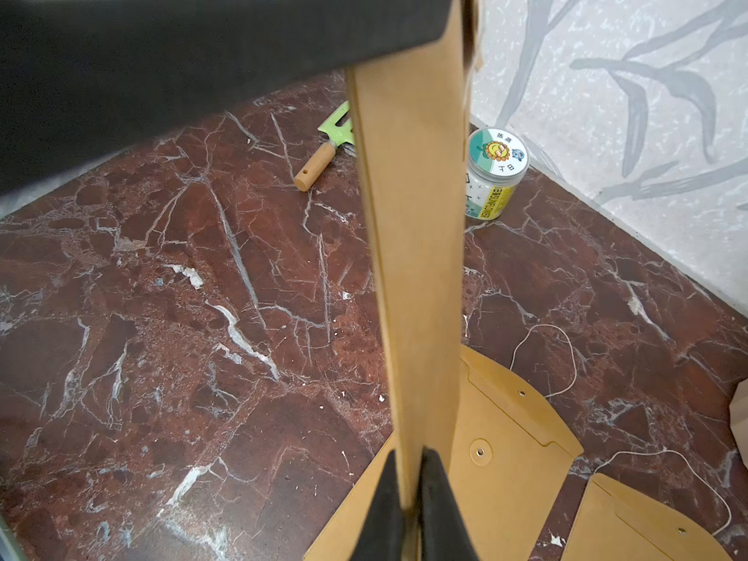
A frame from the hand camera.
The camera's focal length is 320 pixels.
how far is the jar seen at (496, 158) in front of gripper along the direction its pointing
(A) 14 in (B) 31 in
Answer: (A) 14 in
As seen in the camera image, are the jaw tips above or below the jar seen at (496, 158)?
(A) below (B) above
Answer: (A) below
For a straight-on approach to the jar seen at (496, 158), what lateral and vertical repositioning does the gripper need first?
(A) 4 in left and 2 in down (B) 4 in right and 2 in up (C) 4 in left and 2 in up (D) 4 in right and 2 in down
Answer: (B) 4 in right and 2 in up
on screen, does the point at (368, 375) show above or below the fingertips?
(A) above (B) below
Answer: (A) above
